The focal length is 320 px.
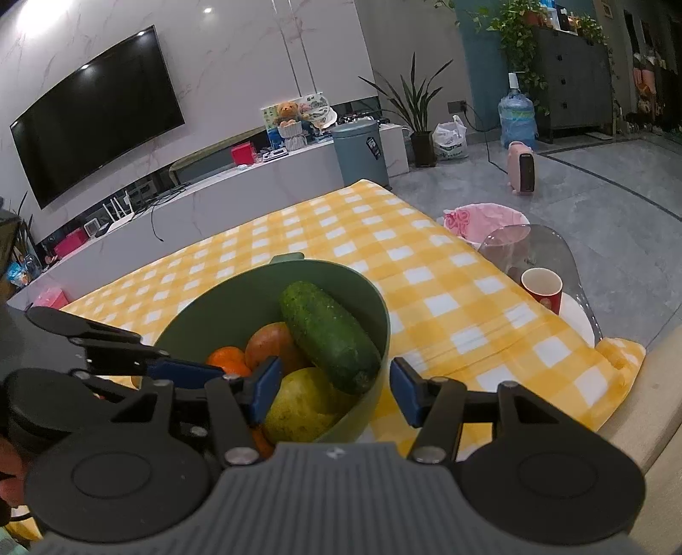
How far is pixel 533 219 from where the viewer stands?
1163 millimetres

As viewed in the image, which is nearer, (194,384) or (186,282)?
(194,384)

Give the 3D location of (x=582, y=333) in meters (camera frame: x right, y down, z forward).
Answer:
(0.457, 0.086, 0.465)

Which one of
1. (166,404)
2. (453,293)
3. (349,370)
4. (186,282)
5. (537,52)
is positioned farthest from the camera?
(537,52)

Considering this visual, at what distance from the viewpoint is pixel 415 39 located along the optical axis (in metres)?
1.643

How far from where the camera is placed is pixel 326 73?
66.05 inches

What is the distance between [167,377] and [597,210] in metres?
1.664

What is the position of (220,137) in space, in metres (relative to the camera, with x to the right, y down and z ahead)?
(-0.722, -0.923, 1.730)

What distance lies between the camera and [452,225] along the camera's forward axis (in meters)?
0.829

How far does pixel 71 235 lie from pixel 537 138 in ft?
11.731

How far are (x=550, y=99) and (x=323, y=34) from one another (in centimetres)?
176.0

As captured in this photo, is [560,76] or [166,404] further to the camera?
[560,76]

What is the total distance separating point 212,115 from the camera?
163.4cm

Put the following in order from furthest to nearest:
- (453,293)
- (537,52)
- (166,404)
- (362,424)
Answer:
(537,52), (453,293), (362,424), (166,404)

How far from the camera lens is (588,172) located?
143.9 centimetres

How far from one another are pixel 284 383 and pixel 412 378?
12.7cm

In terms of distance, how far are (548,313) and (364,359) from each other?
229 mm

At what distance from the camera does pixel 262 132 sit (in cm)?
180.6

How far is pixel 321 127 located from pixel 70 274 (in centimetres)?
192.6

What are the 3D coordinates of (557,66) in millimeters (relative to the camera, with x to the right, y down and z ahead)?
(1730, -1732, 1590)

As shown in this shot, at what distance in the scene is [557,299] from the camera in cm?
46.3

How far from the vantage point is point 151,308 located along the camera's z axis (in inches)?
18.26

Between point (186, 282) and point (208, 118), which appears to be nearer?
point (186, 282)
